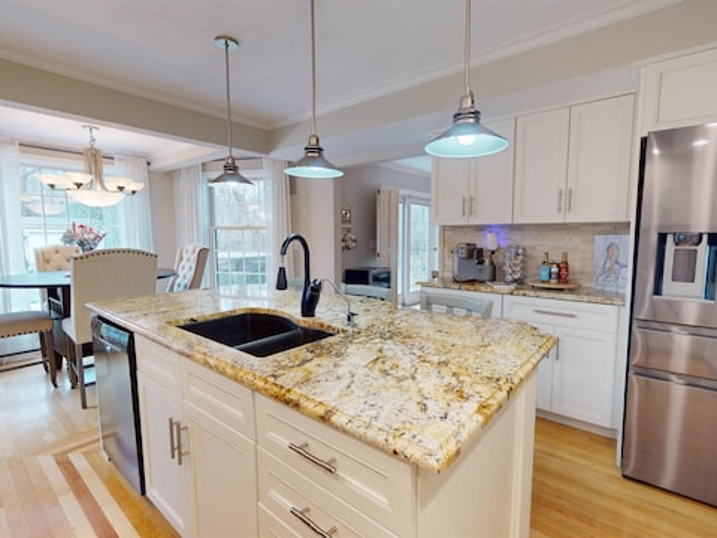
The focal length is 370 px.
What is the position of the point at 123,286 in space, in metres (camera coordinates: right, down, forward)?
(-1.78, 0.13, 2.92)

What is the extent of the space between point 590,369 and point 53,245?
5.18m

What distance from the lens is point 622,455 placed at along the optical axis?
1.94 m

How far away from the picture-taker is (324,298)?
7.25ft

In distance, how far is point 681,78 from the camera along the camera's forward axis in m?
1.74

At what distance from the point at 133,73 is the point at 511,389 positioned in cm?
318

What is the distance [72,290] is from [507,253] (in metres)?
3.28

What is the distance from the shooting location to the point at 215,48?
2.33 meters

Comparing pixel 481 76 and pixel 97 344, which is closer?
pixel 97 344

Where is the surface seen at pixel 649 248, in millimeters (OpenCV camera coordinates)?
(1452, -101, 1765)

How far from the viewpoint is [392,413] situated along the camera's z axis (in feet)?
2.65

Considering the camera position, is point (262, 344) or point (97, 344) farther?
point (97, 344)

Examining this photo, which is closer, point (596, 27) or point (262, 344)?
point (262, 344)

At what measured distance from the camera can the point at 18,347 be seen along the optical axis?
160 inches

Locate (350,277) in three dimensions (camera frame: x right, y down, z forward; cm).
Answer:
(-9, 11, 502)

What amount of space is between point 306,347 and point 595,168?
224 centimetres

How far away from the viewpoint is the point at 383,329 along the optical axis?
1.49m

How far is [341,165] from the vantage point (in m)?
4.29

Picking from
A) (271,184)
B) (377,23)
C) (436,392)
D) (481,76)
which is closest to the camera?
(436,392)

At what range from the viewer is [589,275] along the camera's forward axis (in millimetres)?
2678

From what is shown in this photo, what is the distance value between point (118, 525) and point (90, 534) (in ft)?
0.34

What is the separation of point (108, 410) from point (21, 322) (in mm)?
1755

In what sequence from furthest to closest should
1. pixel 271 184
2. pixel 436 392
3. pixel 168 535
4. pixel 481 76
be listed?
1. pixel 271 184
2. pixel 481 76
3. pixel 168 535
4. pixel 436 392
